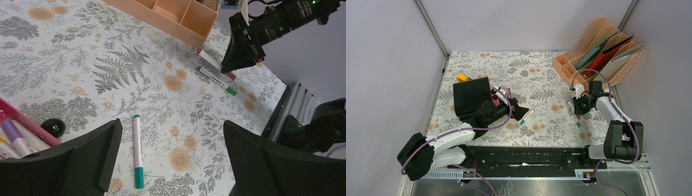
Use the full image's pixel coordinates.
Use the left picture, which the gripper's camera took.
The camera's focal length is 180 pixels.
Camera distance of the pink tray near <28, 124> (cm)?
roughly 22.7 cm
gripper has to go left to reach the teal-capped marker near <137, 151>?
yes
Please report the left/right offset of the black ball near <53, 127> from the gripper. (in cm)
left: 16.3 cm
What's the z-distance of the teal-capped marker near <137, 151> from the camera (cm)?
roughly 28.8 cm
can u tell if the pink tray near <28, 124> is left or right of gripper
left
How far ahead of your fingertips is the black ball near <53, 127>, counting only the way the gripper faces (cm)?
roughly 4.2 cm
